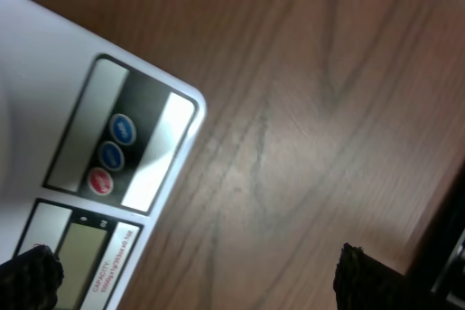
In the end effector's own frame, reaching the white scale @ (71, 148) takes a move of 6.0 cm left, 1.8 cm up and 5.4 cm forward.
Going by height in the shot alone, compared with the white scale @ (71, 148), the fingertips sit lower.
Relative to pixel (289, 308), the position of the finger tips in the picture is higher.
